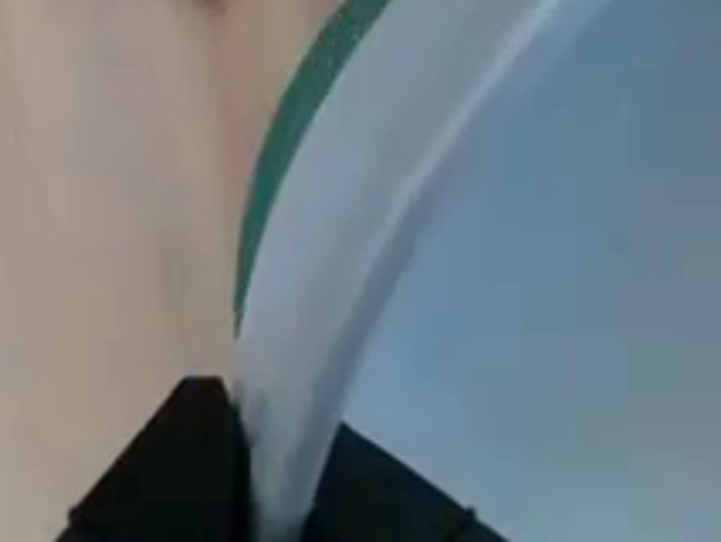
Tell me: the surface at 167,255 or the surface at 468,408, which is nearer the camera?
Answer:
The surface at 468,408
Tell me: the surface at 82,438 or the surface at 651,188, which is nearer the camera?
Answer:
The surface at 651,188
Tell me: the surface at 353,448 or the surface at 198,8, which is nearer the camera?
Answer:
The surface at 353,448
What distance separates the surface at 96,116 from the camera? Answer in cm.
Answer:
27.6 centimetres
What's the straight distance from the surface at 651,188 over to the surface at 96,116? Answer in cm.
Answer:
18.5 centimetres
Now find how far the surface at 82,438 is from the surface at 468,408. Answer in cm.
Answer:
16.4 centimetres
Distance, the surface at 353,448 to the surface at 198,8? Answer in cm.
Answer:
20.8 centimetres
